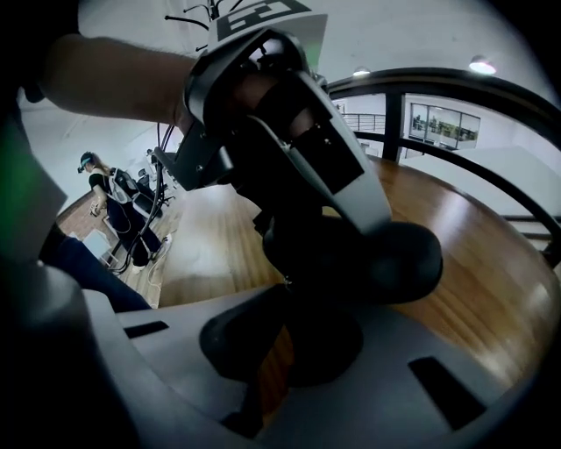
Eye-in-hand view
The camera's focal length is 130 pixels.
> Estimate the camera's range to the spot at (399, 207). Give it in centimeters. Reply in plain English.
The spot at (399, 207) sits 17.3 centimeters from the camera.
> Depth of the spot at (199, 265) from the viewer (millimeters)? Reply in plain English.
The spot at (199, 265) sits 176 millimeters from the camera.
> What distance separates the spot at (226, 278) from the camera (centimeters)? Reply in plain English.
The spot at (226, 278) has a depth from the camera of 15.4 centimeters.
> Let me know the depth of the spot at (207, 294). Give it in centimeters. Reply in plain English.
The spot at (207, 294) is at a depth of 13.9 centimeters.
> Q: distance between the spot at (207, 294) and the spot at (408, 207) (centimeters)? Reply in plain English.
In the real scene, the spot at (207, 294) and the spot at (408, 207) are separated by 31.7 centimeters, point to point.
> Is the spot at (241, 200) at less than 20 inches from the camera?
Yes.
